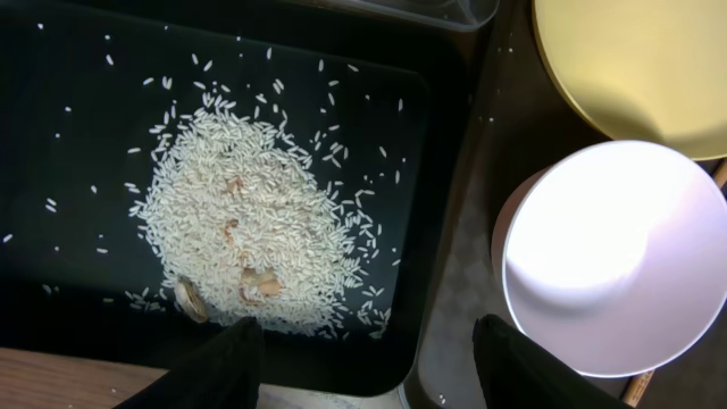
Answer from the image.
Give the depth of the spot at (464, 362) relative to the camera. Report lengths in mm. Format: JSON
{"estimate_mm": 233}

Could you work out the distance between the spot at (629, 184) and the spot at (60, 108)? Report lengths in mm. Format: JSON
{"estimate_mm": 327}

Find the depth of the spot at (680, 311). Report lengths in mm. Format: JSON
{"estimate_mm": 198}

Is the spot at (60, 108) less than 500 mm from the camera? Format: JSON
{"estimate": true}

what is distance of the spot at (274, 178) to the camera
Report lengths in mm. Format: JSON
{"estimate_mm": 212}

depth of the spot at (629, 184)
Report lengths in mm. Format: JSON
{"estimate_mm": 210}

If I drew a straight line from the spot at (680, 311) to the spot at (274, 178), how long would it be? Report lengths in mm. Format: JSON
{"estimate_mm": 236}

